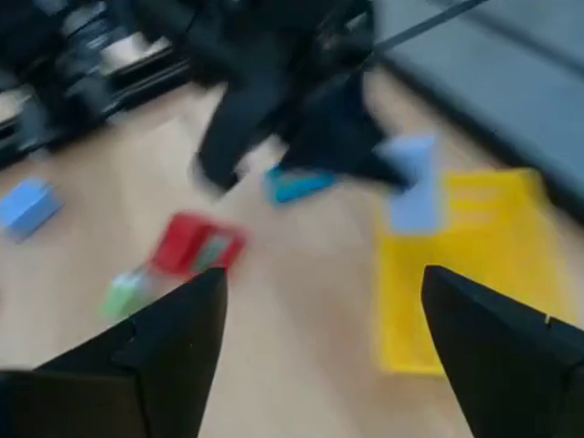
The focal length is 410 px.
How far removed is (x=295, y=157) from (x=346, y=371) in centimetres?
16.7

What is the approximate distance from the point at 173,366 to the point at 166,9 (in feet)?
0.732

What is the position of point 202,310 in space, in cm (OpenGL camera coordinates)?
(-1.8, -1.9, -8.3)

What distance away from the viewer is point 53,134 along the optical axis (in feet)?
1.641

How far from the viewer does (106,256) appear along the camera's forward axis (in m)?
0.405

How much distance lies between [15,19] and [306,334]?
0.424 meters

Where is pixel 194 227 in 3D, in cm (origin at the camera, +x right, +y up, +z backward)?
(-9.1, -0.8, -38.2)

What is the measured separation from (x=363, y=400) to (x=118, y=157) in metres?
0.383

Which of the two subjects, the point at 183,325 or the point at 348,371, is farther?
the point at 348,371

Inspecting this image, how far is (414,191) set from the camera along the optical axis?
24.9cm

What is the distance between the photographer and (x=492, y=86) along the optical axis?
1.656m

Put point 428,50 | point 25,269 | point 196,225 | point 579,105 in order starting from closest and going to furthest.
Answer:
point 196,225, point 25,269, point 579,105, point 428,50

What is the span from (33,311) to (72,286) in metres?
0.040

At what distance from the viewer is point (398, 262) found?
34.6cm

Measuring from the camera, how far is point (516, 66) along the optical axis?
5.577 feet

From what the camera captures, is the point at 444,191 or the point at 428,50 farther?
the point at 428,50

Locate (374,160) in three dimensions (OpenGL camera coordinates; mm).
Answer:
(47, 34, -235)

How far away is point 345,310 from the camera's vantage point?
33.1 cm

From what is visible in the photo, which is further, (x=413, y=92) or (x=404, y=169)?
(x=413, y=92)

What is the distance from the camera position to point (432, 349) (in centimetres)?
30.2

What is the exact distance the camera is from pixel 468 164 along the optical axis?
393 millimetres

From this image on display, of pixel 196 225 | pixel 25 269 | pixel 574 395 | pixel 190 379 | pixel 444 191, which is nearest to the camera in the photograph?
pixel 574 395

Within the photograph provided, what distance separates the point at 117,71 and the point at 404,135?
15.75 inches
